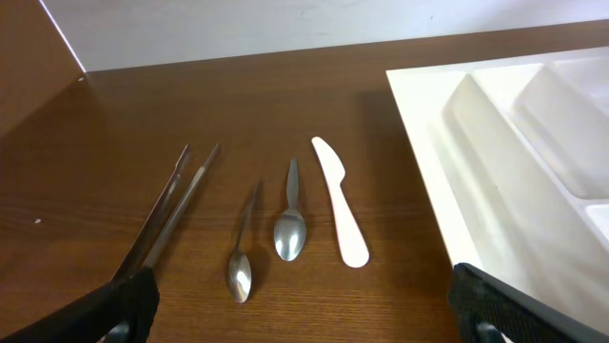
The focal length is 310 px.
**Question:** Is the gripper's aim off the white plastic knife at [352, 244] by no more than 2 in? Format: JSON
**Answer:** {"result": false}

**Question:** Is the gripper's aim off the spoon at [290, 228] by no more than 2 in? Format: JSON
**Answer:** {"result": false}

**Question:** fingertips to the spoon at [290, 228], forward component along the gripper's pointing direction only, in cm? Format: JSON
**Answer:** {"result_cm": 15.1}

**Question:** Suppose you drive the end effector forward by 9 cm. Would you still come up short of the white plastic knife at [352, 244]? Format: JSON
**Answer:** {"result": true}

